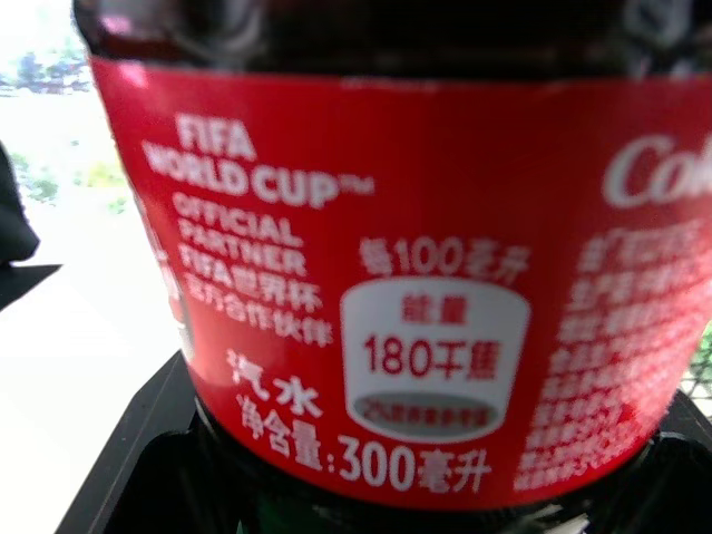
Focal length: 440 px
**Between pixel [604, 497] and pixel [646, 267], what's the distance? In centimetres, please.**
3.8

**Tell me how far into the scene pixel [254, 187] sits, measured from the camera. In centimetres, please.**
4.0

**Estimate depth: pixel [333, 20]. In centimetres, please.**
3.4

